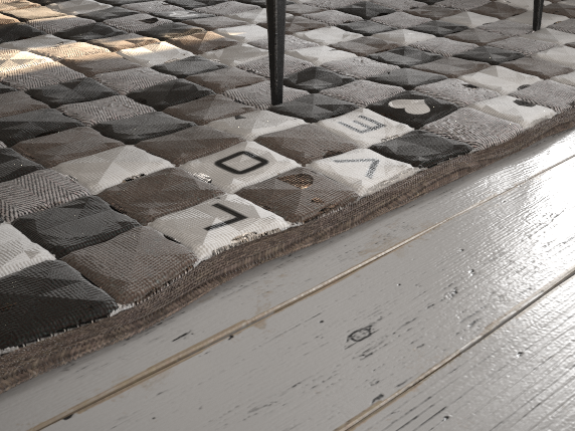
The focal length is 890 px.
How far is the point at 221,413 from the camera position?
71 cm

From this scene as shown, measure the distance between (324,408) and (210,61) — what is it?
2.94 feet

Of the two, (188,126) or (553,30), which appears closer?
(188,126)

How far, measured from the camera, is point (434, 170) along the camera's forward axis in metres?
1.07

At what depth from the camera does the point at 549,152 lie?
3.83 feet

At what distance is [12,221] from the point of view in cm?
95

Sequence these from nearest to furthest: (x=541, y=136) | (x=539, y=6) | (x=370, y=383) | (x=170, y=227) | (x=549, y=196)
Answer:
(x=370, y=383)
(x=170, y=227)
(x=549, y=196)
(x=541, y=136)
(x=539, y=6)

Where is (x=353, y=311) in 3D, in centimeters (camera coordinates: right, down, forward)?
(6, 9, 83)

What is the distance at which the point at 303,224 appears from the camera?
0.94 meters

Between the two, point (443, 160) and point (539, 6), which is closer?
point (443, 160)

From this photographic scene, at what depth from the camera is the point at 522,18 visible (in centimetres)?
179

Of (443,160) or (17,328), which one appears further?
(443,160)

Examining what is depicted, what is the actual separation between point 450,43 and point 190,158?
71 cm

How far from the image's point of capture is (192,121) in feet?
4.01

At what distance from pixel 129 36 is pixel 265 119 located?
0.54 metres

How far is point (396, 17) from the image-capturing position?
1.81 metres

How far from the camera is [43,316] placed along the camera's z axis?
0.78 meters

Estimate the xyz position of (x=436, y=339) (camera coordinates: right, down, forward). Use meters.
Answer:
(0.13, 0.11, 0.79)

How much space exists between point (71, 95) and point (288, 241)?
1.81ft

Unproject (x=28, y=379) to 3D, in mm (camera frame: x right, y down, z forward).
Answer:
(-203, 126, 744)

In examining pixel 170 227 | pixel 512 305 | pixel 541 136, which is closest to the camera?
pixel 512 305

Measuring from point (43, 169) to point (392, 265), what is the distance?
44cm

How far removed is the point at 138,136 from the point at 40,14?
29.7 inches
